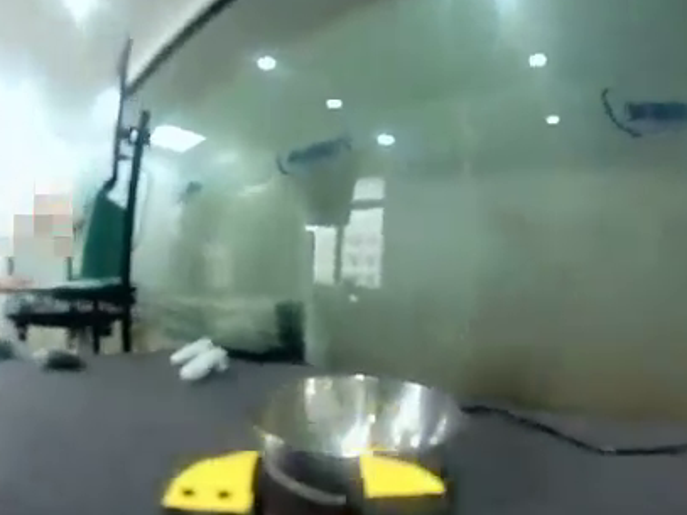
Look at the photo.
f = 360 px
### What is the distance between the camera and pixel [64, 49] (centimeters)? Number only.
182.6

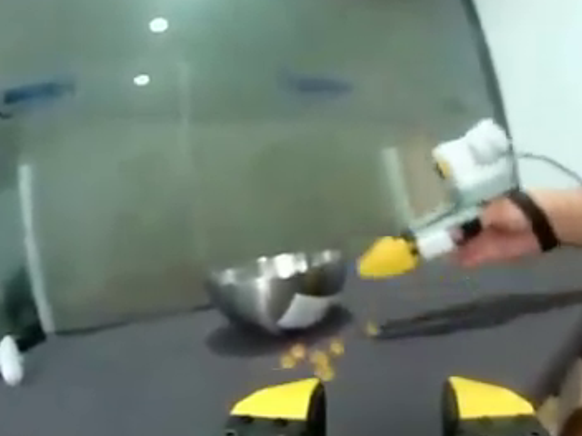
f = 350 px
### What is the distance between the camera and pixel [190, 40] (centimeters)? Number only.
81.8

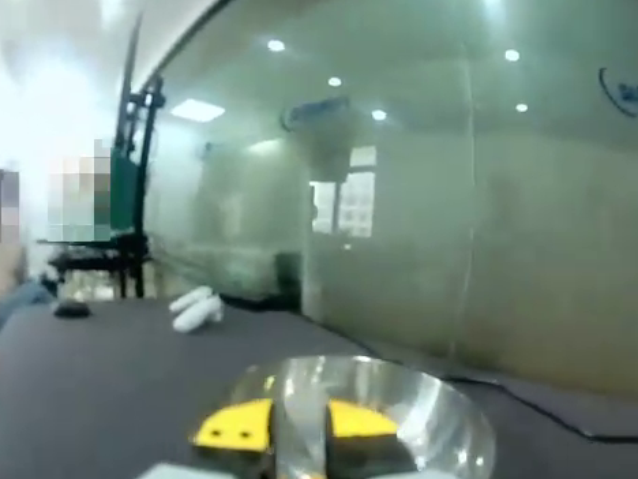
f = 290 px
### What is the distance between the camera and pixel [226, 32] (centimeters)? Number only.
109.1

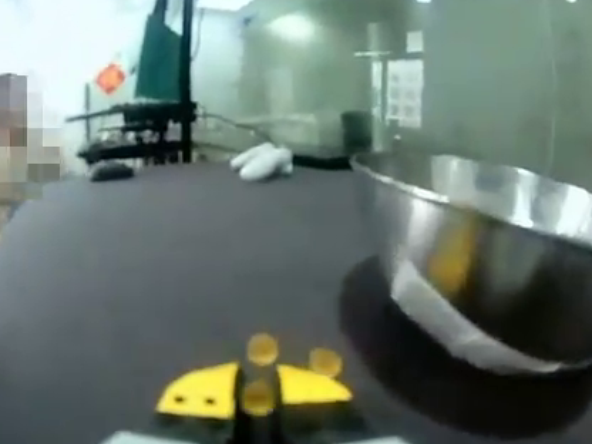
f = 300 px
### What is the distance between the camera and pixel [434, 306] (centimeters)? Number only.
10.5

